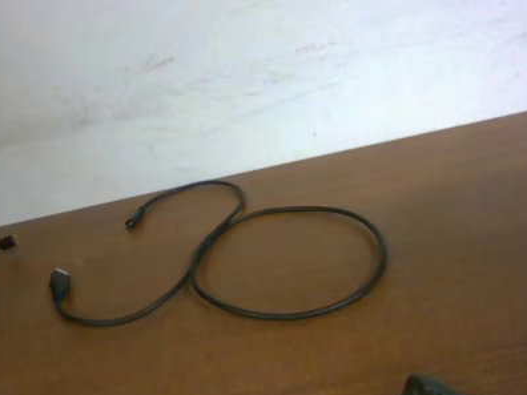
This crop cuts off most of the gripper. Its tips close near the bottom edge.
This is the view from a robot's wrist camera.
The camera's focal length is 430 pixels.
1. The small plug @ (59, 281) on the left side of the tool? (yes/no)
yes
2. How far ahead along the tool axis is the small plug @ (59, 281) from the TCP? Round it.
about 32 cm
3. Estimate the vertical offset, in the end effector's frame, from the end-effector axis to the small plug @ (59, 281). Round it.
17 cm down
